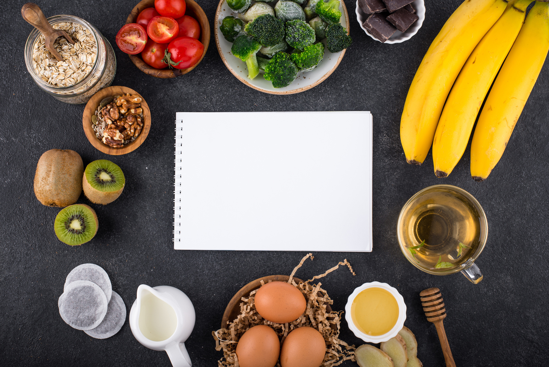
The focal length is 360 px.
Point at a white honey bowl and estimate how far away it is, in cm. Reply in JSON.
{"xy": [398, 319], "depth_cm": 37.5}
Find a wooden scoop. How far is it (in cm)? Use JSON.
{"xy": [44, 27], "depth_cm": 33.1}
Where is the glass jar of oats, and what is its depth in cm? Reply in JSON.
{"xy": [75, 64], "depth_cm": 36.3}
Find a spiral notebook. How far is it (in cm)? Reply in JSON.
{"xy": [274, 181], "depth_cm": 41.4}
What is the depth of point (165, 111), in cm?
42.0
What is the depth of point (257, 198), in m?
0.414
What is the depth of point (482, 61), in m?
0.373
